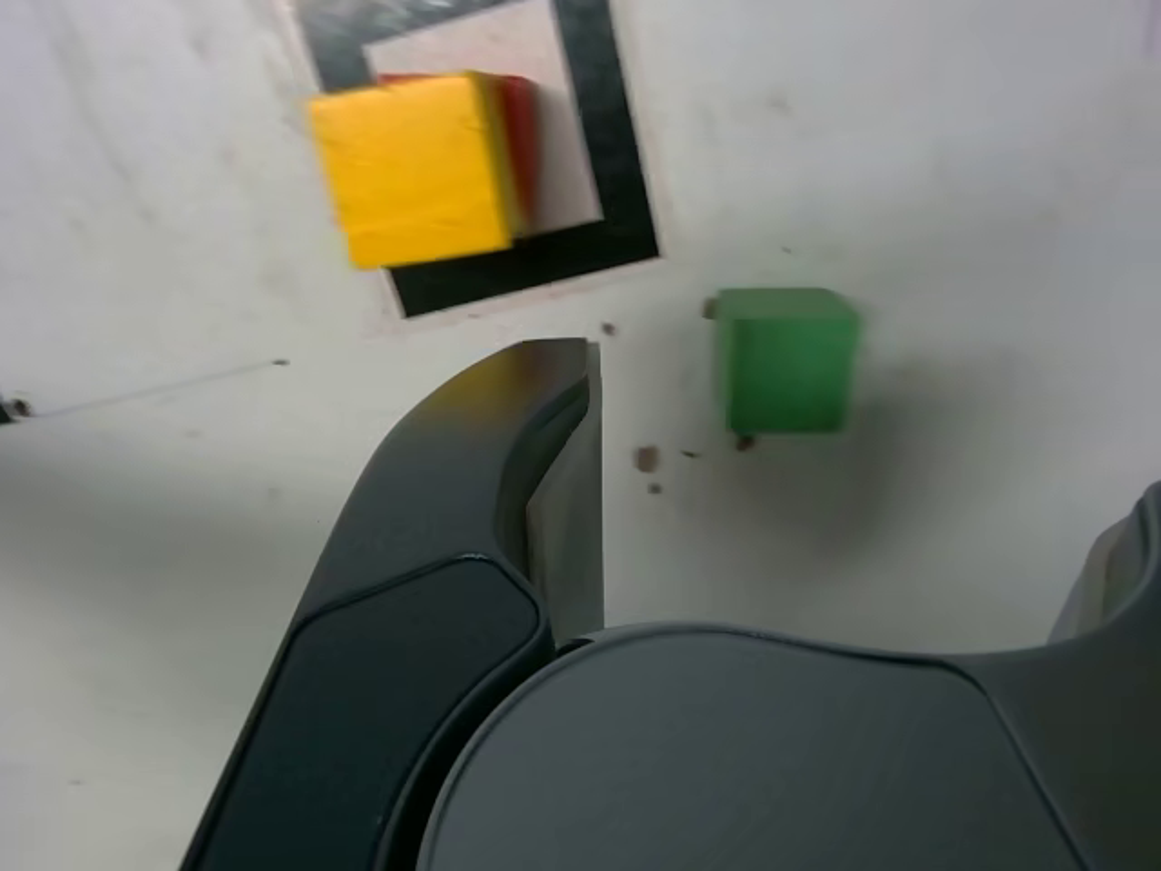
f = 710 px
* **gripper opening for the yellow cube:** 4.6 cm
